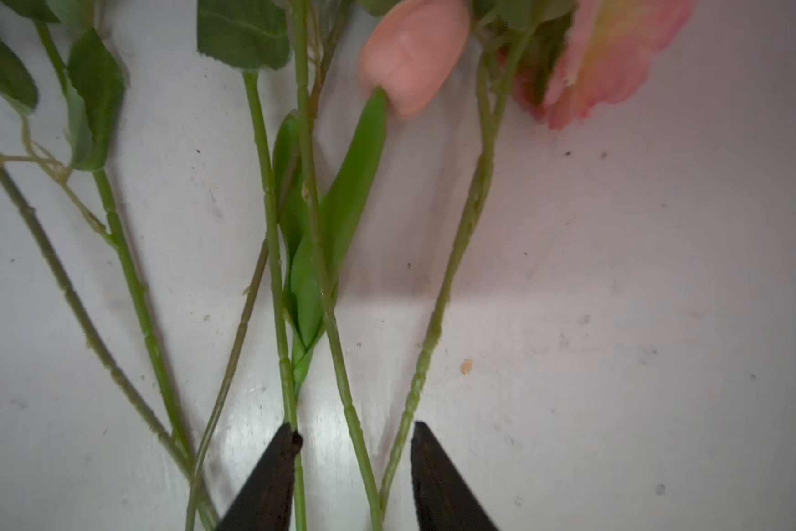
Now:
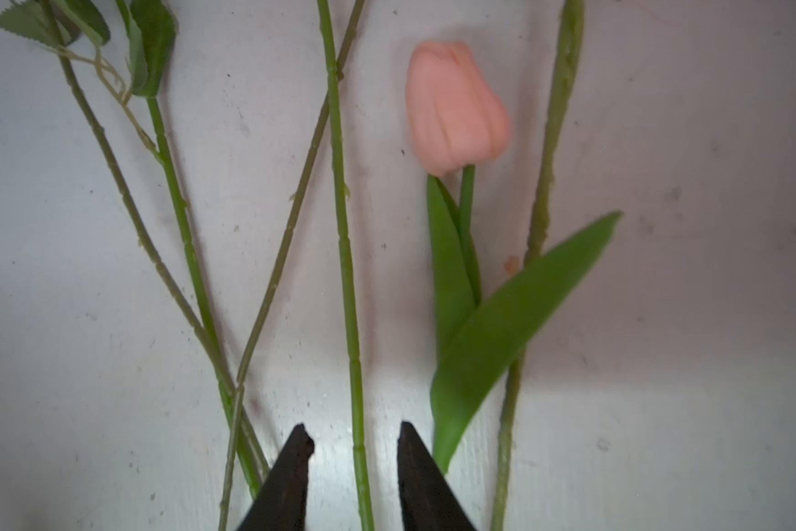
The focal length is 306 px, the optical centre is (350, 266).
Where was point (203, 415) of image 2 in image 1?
[167, 500]
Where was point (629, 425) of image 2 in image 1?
[537, 486]
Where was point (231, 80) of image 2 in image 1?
[201, 157]
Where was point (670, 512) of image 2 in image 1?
out of view
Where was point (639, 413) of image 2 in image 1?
[545, 477]
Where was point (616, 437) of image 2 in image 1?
[528, 495]
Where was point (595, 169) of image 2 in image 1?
[535, 293]
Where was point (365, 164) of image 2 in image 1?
[345, 267]
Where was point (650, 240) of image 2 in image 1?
[566, 351]
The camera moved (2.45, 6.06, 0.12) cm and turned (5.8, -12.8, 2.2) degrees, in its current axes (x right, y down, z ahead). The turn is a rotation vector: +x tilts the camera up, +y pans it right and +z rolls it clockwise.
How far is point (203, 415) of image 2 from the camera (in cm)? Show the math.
Same point in image 1: (167, 500)
Lens distortion: small, but non-square pixels can throw off triangulation
Depth by eye ≈ 16.6 cm
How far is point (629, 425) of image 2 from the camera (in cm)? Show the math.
Same point in image 1: (537, 486)
Lens distortion: small, but non-square pixels can throw off triangulation
Depth by eye ≈ 12.6 cm
